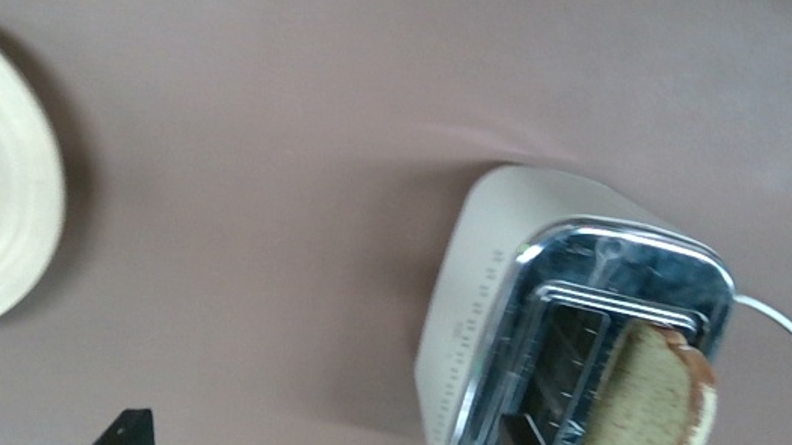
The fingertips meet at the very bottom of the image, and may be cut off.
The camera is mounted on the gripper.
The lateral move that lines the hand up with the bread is 0.190 m to the right.
